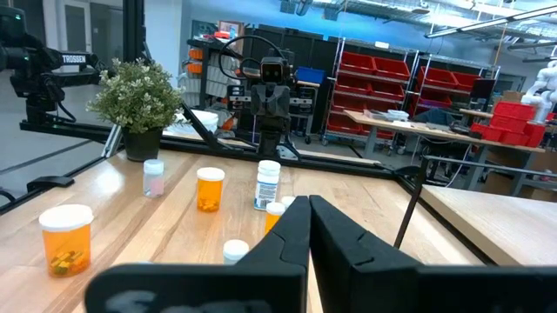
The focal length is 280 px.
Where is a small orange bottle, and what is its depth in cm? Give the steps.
Position in the image: (64, 221)
Edges: (63, 205), (75, 273)
Span in the image = √((75 − 63)² + (273 − 205)²) = 69 px
Real span ≈ 7.5 cm
Depth = focal length × real span ÷ span in the image = 280 × 7.5 ÷ 69 = 30.4 cm
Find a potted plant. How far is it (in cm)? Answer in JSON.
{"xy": [137, 101], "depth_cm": 54.8}
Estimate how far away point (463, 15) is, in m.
4.265
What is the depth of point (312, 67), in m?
4.297
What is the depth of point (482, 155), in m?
2.858
